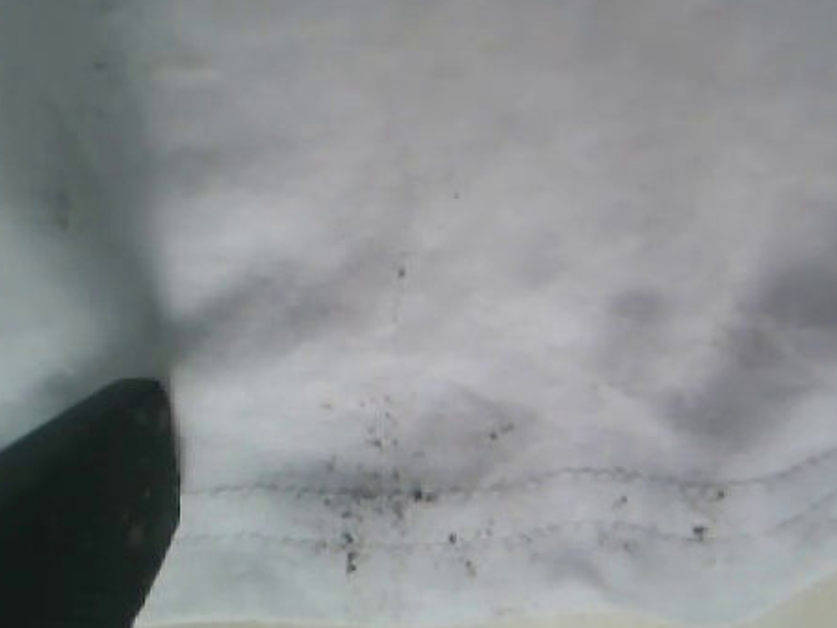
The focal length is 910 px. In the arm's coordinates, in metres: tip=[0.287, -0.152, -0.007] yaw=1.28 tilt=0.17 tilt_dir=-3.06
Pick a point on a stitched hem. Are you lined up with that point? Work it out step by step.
Stitched hem: pixel (559, 556)
Spot straight below the gripper: (547, 449)
Gap right in the image ≈ 0.002 m
Gap up in the image ≈ -0.014 m
Image right, in the arm's axes = (cos(yaw), sin(yaw)) = (cos(1.28), sin(1.28)) = (0.287, 0.958)
Image up, in the arm's axes = (-sin(yaw), cos(yaw)) = (-0.958, 0.287)
Move = gap right × image right + gap up × image up = 0.002 × (0.287, 0.958) + (-0.014) × (-0.958, 0.287) = (0.014, -0.002) m
Target = tip + move = (0.287, -0.152) + (0.014, -0.002) = (0.301, -0.154) m
Length of the move = √(0.014² + (-0.002)²) = 0.014 m
Lined up (within 0.02 m)? 0.014 < 0.02, so yes
